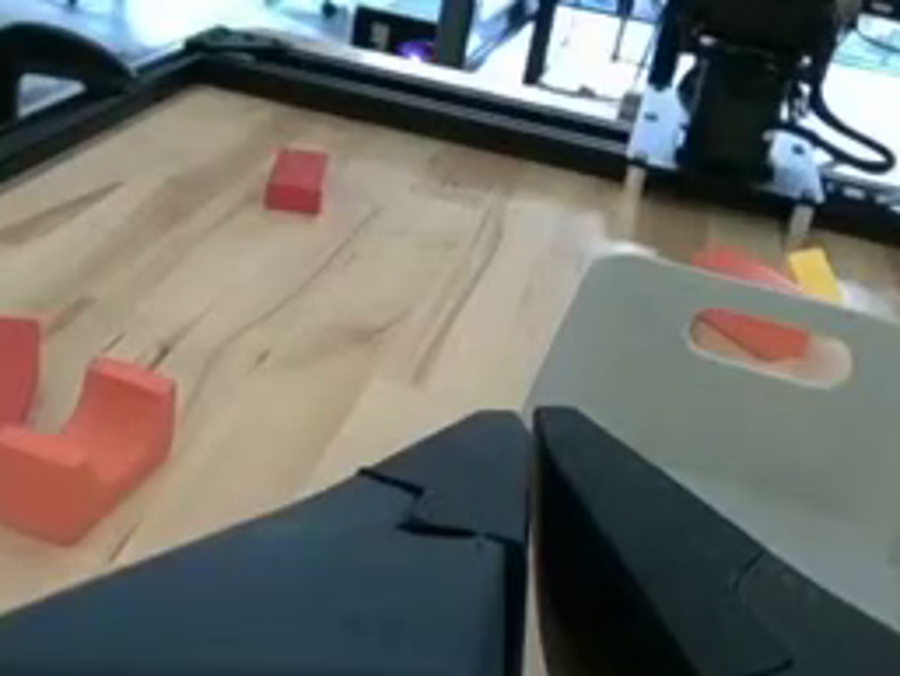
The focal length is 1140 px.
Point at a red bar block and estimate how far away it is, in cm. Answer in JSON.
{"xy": [64, 478], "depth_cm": 33.7}
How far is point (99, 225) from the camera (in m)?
0.557
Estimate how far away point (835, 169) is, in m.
0.773
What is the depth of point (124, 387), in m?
0.379
